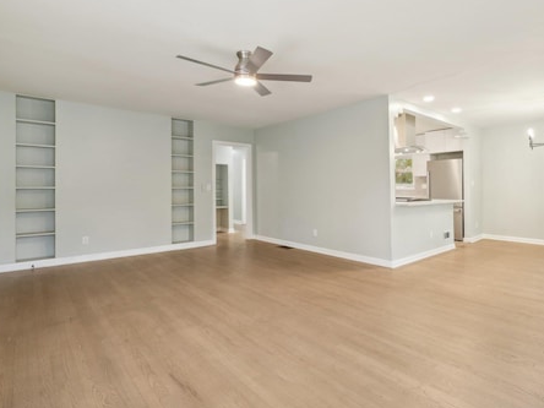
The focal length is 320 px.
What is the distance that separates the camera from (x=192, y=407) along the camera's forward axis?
1.90 meters

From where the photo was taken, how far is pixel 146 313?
3359 millimetres

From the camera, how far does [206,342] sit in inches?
105

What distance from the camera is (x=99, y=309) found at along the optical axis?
3525 mm

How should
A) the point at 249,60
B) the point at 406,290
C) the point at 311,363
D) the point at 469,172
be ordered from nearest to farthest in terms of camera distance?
the point at 311,363, the point at 249,60, the point at 406,290, the point at 469,172

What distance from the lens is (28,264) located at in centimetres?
542

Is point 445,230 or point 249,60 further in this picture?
point 445,230

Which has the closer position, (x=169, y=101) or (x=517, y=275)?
(x=517, y=275)

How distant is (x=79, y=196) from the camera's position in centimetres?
571

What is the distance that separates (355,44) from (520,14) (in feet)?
4.38

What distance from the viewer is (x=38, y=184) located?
5618 mm

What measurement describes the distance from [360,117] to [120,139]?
4.22 m

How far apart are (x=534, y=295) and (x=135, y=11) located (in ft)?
15.4

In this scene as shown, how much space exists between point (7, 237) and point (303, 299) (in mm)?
4573

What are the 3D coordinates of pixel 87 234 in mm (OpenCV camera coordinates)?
(-2990, 481, 5800)

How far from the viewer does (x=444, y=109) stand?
5.15 metres

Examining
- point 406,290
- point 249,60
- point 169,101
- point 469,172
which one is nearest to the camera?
point 249,60

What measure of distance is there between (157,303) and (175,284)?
64 centimetres

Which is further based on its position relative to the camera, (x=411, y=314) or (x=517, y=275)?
(x=517, y=275)

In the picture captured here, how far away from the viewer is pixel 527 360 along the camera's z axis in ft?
6.62

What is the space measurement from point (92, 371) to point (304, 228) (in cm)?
430

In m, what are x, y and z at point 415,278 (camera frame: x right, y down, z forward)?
(1.91, 0.98, 3.97)

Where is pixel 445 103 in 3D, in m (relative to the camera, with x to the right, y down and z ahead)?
(2.87, -1.66, 4.74)
